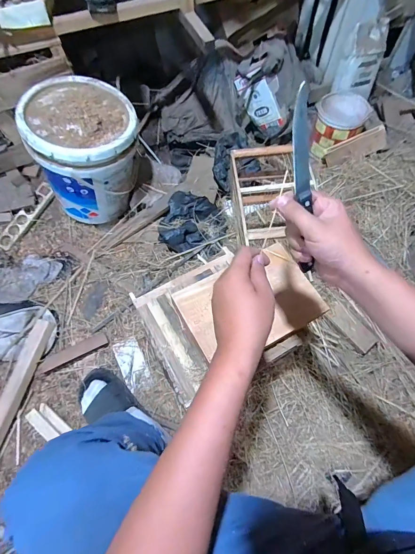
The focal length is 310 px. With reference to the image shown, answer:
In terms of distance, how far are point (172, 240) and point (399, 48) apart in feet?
4.21

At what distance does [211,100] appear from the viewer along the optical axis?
120.7cm

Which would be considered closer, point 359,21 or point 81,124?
point 81,124

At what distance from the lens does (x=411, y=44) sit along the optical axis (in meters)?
1.27

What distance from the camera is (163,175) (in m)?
1.09

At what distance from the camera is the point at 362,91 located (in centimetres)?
127.9

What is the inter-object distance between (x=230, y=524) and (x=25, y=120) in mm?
940

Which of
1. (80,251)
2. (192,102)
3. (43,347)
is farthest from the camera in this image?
(192,102)

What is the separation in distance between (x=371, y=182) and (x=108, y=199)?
0.88 metres

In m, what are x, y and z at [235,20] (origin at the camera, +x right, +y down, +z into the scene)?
(0.116, -1.047, 1.254)

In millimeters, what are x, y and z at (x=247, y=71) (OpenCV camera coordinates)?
(144, -733, 1100)

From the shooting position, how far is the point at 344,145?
1104 millimetres

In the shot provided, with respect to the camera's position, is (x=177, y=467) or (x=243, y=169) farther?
(x=243, y=169)

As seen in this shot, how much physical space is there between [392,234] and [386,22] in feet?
2.62

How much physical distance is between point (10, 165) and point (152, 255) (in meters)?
0.63

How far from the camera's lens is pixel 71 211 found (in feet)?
3.41

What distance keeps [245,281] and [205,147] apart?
38.69 inches

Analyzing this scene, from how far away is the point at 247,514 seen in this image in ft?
1.18

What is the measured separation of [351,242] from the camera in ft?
1.19

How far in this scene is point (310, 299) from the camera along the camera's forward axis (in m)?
0.66

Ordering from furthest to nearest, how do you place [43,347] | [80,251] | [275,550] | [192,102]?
1. [192,102]
2. [80,251]
3. [43,347]
4. [275,550]

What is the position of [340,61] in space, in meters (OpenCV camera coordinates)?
(0.519, -0.836, 1.196)

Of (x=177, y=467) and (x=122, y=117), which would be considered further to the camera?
(x=122, y=117)
